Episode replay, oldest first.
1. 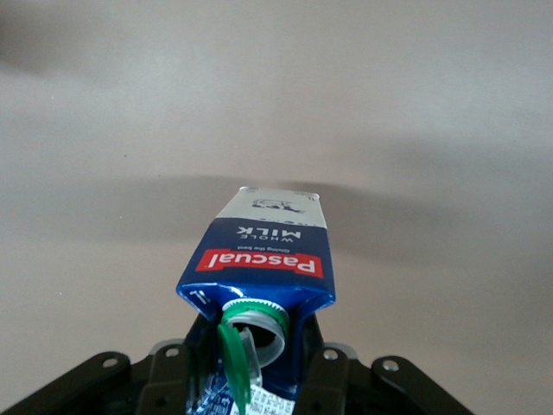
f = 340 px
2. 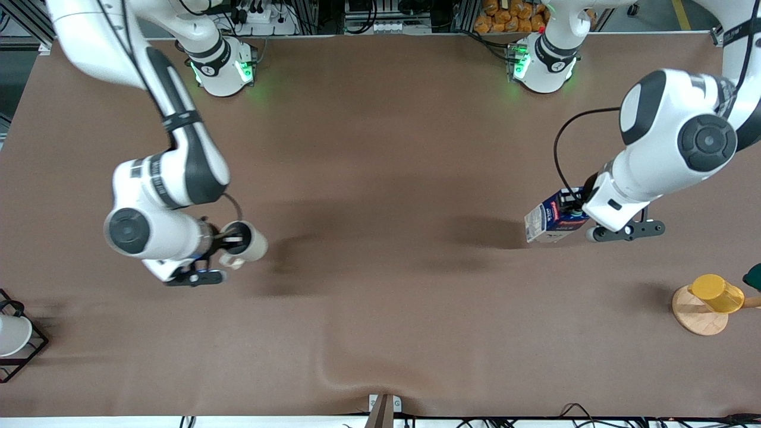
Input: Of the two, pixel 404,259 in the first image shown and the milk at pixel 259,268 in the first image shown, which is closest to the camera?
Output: Between the milk at pixel 259,268 in the first image shown and pixel 404,259 in the first image shown, the nearer to the camera turns out to be the milk at pixel 259,268 in the first image shown.
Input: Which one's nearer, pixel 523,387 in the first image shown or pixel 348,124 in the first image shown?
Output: Of pixel 523,387 in the first image shown and pixel 348,124 in the first image shown, the one in front from the camera's view is pixel 348,124 in the first image shown.
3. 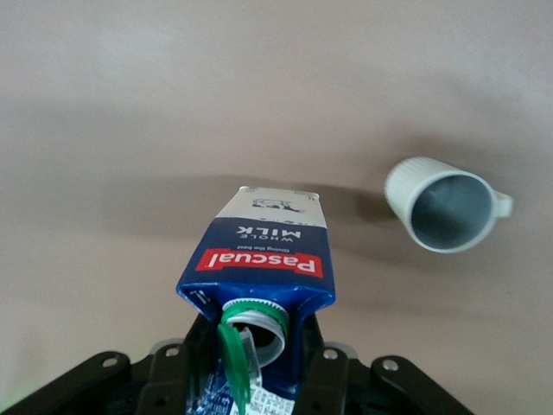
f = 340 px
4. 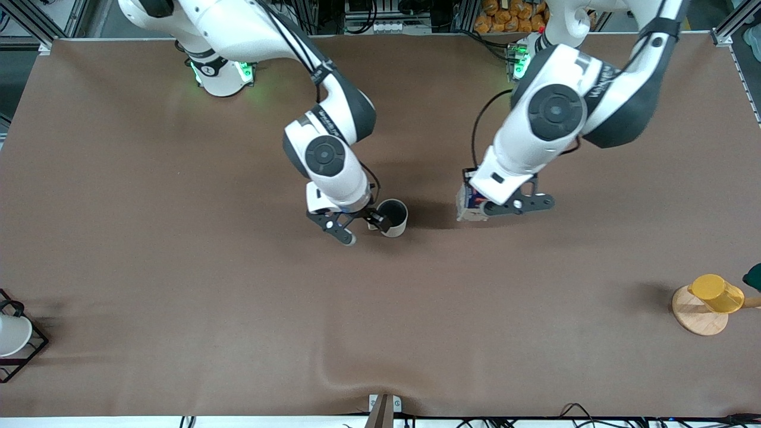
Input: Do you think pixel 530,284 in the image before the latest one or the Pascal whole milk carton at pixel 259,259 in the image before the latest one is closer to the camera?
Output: Between pixel 530,284 in the image before the latest one and the Pascal whole milk carton at pixel 259,259 in the image before the latest one, the one that comes first in depth is the Pascal whole milk carton at pixel 259,259 in the image before the latest one.
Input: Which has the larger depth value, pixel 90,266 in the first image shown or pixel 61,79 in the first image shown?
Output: Between pixel 90,266 in the first image shown and pixel 61,79 in the first image shown, the one lying at greater depth is pixel 90,266 in the first image shown.
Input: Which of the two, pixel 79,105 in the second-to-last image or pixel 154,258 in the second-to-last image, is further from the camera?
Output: Checking pixel 79,105 in the second-to-last image against pixel 154,258 in the second-to-last image, the farther from the camera turns out to be pixel 154,258 in the second-to-last image.
